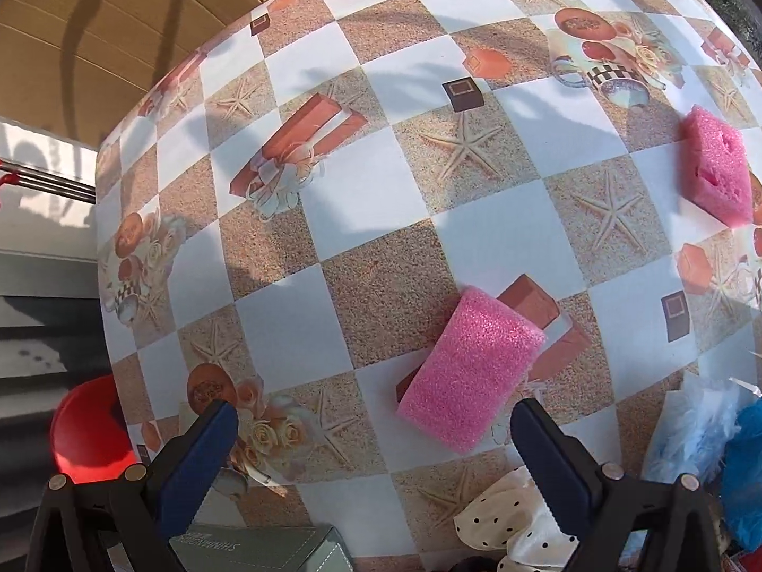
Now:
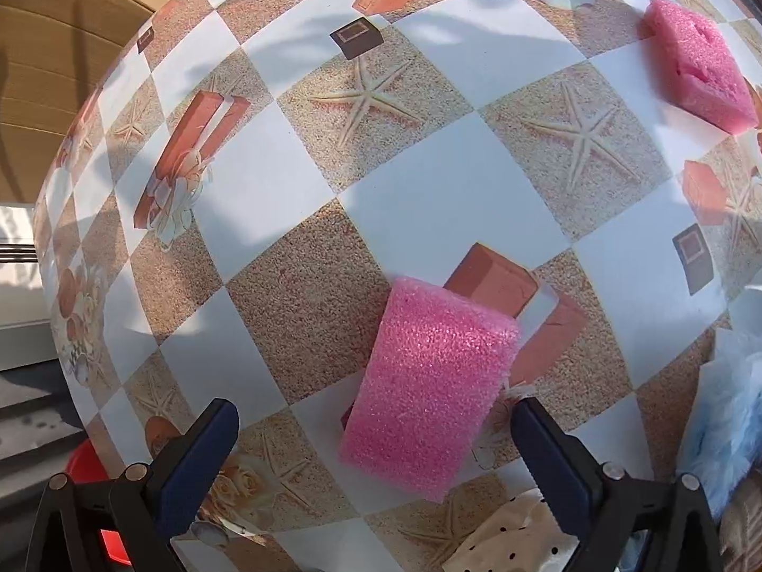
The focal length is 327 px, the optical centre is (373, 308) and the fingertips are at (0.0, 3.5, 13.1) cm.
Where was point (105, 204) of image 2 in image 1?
[197, 164]
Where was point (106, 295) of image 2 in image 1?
[181, 245]
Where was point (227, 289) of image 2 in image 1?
[321, 266]
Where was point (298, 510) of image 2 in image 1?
[332, 463]
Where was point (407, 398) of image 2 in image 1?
[461, 370]
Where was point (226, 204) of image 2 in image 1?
[333, 197]
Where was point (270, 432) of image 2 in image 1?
[330, 389]
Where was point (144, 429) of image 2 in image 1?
[188, 374]
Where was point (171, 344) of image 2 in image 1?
[248, 301]
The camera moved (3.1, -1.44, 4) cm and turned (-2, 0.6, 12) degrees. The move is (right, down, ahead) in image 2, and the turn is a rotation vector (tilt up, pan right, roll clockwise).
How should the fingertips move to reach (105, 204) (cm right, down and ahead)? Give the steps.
Match in image 1: (197, 164)
Lens distortion: too large to triangulate
Estimated depth: about 16.8 cm
Right of the camera: about -19.4 cm
Down from the camera: about -7.6 cm
From the fingertips = (right, down, depth) - fingertips = (-19.4, -7.6, 16.8) - (0.0, 3.5, 13.1) = (-19.4, -11.1, 3.7) cm
If I closed now, would that point be between the fingertips? no
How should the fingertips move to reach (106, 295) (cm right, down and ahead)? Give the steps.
Match in image 1: (181, 245)
Lens distortion: too large to triangulate
Estimated depth: about 17.2 cm
Right of the camera: about -18.7 cm
Down from the camera: about -1.0 cm
From the fingertips = (right, down, depth) - fingertips = (-18.7, -1.0, 17.2) - (0.0, 3.5, 13.1) = (-18.7, -4.5, 4.1) cm
If I closed now, would that point be between the fingertips? no
